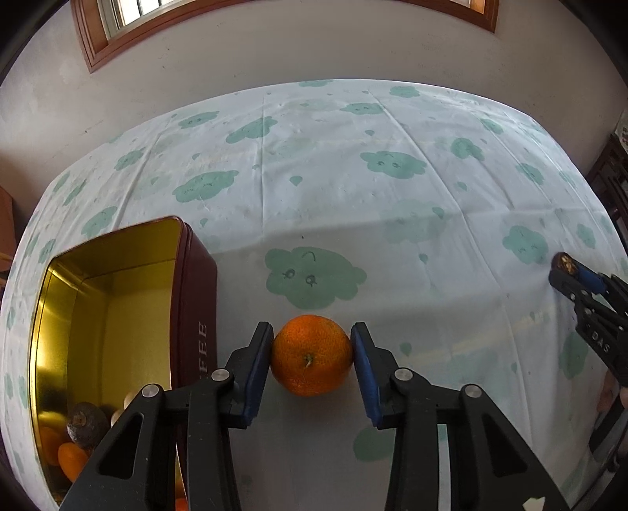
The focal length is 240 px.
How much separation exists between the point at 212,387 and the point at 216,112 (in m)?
0.379

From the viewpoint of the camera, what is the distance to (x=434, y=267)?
158mm

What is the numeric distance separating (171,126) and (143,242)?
0.282 meters

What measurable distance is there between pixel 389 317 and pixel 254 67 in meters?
0.872

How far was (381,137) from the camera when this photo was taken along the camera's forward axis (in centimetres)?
23.7

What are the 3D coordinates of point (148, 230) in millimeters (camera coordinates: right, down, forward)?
(-107, -24, 131)

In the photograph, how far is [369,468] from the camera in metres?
0.099

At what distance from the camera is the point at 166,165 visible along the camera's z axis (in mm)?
238

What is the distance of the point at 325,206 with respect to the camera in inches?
7.39

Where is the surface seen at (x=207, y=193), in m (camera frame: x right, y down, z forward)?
(-0.098, -0.069, 0.204)

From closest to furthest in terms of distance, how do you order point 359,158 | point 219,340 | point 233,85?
point 219,340, point 359,158, point 233,85

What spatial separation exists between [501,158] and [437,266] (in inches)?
9.05

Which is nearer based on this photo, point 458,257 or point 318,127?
point 458,257

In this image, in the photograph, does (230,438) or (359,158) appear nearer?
(230,438)

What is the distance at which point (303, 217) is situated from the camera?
7.20 inches

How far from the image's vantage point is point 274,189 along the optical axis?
0.656 ft

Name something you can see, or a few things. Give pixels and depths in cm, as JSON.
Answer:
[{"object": "table", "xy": [392, 188], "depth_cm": 19.6}, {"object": "tin", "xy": [117, 314], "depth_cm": 14.9}]

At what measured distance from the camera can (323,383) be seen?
0.311ft
